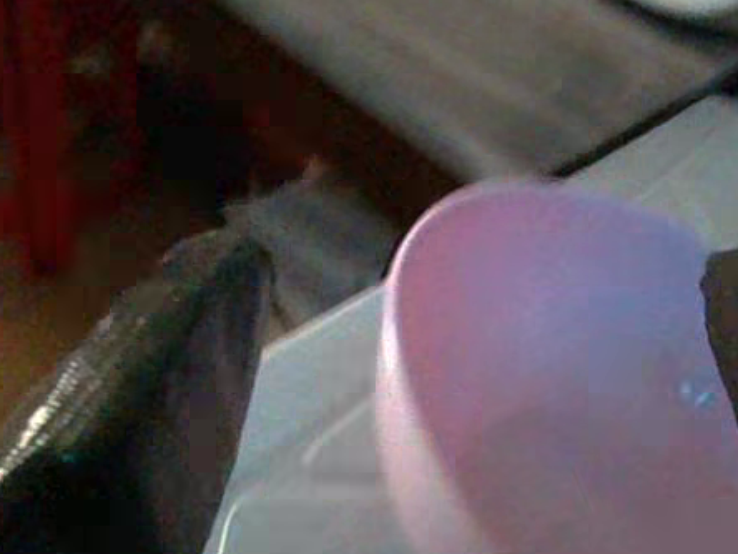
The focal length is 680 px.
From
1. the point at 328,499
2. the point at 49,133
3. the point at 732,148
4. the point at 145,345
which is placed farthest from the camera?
the point at 49,133

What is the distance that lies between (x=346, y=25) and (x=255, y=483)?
29.4 centimetres

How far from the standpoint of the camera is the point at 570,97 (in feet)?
1.35

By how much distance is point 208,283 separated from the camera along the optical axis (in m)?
0.08

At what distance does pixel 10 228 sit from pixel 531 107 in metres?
0.86

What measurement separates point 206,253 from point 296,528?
0.279ft

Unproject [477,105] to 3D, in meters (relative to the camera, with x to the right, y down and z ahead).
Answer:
(0.059, -0.093, 0.358)

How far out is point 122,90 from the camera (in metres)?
0.95

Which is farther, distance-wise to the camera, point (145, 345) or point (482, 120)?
point (482, 120)

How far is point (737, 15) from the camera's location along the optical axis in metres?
0.54

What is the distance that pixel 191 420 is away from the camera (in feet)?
0.23

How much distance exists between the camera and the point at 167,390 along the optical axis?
0.218ft

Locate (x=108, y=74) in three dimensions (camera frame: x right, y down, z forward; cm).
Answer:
(-34.6, -27.2, 92.2)

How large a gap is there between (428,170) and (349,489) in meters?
0.22

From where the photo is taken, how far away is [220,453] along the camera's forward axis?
0.08 meters

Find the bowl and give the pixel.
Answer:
(562, 361)

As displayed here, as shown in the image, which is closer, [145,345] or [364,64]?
[145,345]

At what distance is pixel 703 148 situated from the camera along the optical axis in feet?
1.38
